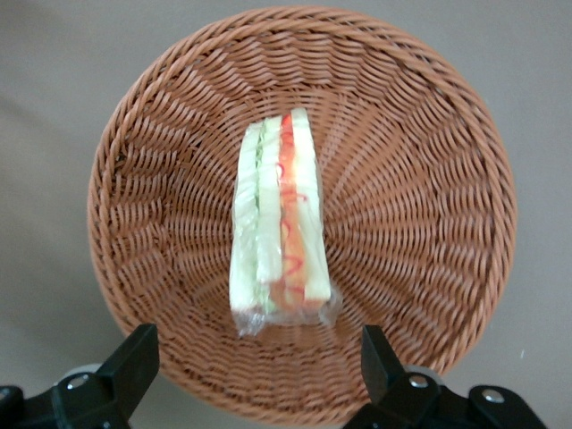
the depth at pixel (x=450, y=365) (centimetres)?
24.2cm
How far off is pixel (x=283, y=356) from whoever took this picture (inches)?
11.6in
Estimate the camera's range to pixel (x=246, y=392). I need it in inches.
10.6in
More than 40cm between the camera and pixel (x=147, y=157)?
No
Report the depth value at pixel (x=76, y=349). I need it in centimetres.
32.9cm
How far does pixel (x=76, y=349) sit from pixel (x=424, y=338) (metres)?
0.314m
